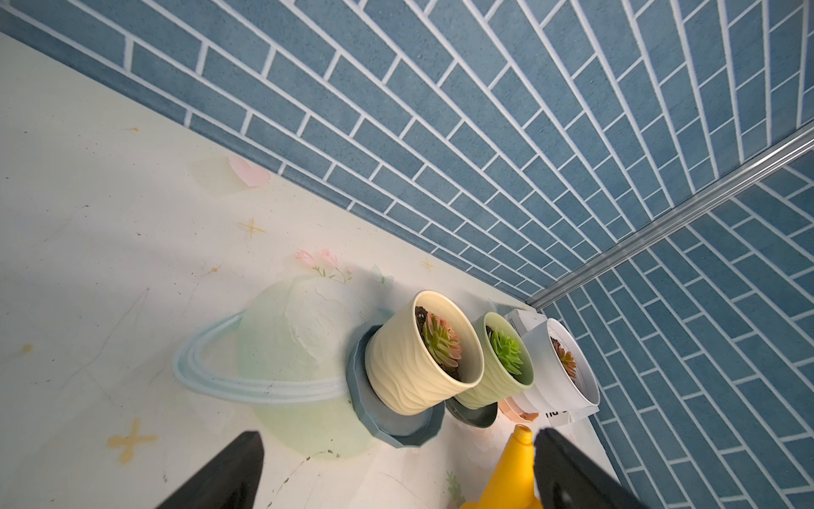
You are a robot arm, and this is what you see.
Q: how far are the fingertips from the succulent located at 442,340 (centimeters)?
It measures 21.5 centimetres.
Q: how far are the fingertips from the wide white pot located at 411,384 (centimeters)?
It measures 19.2 centimetres.
